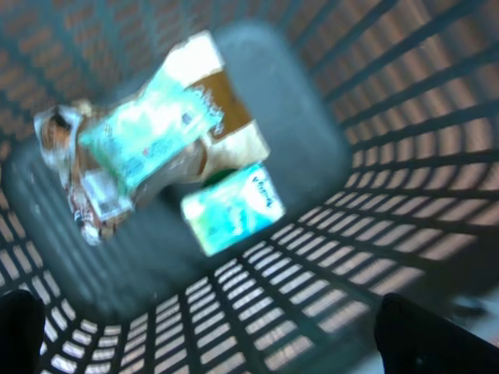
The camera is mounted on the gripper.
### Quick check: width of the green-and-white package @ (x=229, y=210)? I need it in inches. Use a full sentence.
The width across the green-and-white package @ (x=229, y=210) works out to 2.0 in.

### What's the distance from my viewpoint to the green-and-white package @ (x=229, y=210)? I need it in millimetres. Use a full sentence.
The green-and-white package @ (x=229, y=210) has a depth from the camera of 281 mm.

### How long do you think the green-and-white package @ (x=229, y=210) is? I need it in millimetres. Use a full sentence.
Judging from the image, the green-and-white package @ (x=229, y=210) is about 76 mm long.

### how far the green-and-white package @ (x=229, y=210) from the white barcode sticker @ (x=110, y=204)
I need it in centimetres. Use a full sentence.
The Euclidean distance from the green-and-white package @ (x=229, y=210) to the white barcode sticker @ (x=110, y=204) measures 13.7 cm.

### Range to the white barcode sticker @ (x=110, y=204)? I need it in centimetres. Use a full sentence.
From the viewpoint of this photo, the white barcode sticker @ (x=110, y=204) is 35.2 cm away.

